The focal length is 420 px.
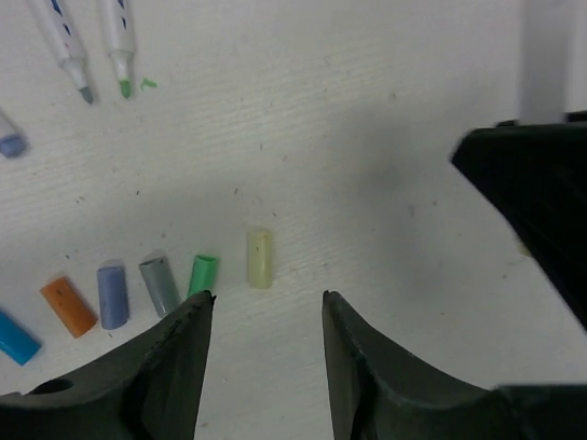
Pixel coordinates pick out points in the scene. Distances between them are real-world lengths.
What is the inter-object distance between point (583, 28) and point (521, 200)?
192mm

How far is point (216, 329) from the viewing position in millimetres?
232

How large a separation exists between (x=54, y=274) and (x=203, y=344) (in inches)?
4.95

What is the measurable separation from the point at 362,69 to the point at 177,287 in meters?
0.155

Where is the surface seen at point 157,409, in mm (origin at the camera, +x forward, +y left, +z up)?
(82, 27, -38)

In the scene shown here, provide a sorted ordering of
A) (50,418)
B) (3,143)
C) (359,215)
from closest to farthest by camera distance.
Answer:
(50,418) → (3,143) → (359,215)

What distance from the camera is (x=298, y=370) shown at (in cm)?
24.3

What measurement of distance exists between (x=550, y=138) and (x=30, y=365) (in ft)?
0.827

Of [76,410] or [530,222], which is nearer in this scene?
[76,410]

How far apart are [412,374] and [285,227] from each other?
15.9 cm

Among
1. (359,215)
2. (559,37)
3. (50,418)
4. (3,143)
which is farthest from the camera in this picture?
(359,215)

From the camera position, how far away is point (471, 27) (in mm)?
238

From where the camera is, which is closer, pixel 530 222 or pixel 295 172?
pixel 530 222

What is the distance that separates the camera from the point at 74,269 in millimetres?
215

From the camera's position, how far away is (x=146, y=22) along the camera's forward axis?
0.209 meters

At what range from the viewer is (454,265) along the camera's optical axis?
0.254 m

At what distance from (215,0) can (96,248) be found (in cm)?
14.0

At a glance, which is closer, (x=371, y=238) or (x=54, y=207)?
(x=54, y=207)

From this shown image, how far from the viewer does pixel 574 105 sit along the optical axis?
0.256 metres

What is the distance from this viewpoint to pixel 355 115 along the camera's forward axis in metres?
0.232

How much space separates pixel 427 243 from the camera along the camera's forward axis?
0.249m

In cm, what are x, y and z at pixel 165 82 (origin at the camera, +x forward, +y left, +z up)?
(21.3, 6.4, 6.9)

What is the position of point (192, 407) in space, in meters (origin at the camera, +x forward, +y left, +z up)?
(0.115, 0.028, -0.052)
